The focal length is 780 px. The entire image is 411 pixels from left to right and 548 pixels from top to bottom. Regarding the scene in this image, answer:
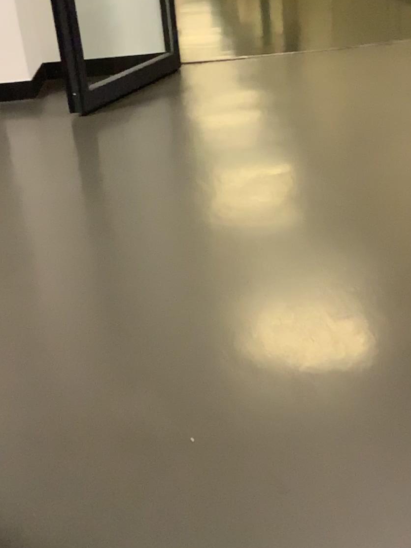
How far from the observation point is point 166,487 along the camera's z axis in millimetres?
1355

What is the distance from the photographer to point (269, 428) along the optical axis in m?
1.47

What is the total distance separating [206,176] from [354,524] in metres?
1.66

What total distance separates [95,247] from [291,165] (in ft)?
2.77

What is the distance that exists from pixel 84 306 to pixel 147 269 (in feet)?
0.75

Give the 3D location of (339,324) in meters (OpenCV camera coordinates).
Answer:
(0.30, 0.11, 1.77)

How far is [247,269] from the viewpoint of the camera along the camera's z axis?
81.1 inches

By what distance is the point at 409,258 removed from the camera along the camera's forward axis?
204 cm

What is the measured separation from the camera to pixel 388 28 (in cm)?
473

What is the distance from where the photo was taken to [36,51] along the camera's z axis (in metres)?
3.98

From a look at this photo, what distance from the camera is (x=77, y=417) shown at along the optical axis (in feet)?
5.10

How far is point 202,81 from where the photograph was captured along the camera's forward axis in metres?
3.95

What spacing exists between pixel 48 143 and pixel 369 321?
1.89 m

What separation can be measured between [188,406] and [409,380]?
0.44 metres

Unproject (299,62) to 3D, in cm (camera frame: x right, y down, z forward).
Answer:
(51, -115, 417)

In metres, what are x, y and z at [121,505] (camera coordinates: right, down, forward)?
(-0.14, 0.38, 1.32)

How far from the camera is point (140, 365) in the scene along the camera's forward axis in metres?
1.70
